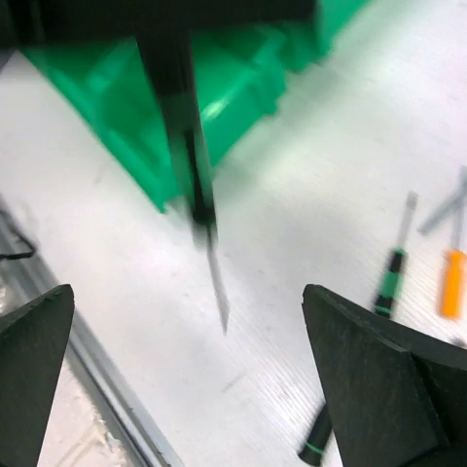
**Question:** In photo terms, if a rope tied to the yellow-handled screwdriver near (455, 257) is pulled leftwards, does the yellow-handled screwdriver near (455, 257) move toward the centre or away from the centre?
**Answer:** Toward the centre.

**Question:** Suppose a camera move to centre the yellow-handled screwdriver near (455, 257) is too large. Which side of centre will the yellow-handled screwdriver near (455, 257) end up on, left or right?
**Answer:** Left.

